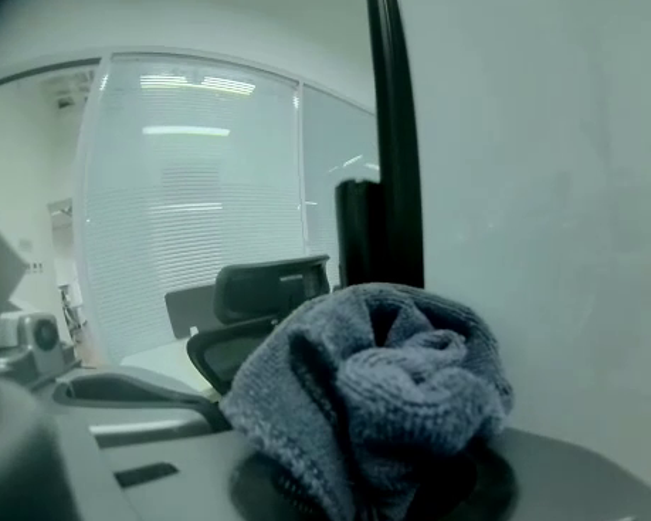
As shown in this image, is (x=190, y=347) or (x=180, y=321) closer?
(x=190, y=347)

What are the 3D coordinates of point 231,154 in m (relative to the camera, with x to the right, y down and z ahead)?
(-0.563, -0.632, 1.245)

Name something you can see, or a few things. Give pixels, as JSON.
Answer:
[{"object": "cloth", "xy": [376, 378]}]

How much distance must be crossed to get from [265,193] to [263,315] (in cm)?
101.1

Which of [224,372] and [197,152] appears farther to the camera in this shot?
[197,152]

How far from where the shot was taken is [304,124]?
149.5 cm

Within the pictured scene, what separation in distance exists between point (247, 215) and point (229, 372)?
96.1 centimetres

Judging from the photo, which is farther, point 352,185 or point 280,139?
point 280,139

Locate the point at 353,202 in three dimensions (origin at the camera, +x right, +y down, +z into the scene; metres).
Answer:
(0.014, -0.030, 0.109)

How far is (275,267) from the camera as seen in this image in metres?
0.495

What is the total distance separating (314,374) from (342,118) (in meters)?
2.013

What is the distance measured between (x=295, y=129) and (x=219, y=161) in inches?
22.50

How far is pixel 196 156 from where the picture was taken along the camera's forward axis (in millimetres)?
1139

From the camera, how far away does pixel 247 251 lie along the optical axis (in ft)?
4.271

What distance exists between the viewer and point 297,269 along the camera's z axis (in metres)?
0.523

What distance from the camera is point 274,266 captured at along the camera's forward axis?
1.614ft

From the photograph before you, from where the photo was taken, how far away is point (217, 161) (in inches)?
47.38

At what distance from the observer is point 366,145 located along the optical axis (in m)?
1.823
